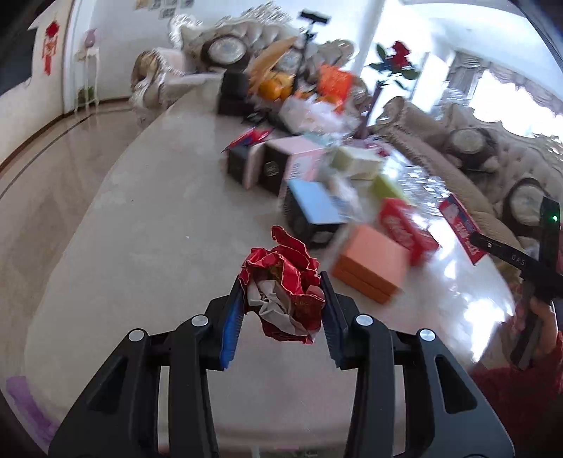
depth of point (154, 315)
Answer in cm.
13.4 centimeters
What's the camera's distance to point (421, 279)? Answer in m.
0.228 meters
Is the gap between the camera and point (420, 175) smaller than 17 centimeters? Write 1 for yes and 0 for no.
0
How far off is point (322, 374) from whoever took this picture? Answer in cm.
13.3 centimeters
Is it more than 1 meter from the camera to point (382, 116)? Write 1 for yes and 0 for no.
1
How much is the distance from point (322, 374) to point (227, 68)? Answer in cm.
183.7 centimeters
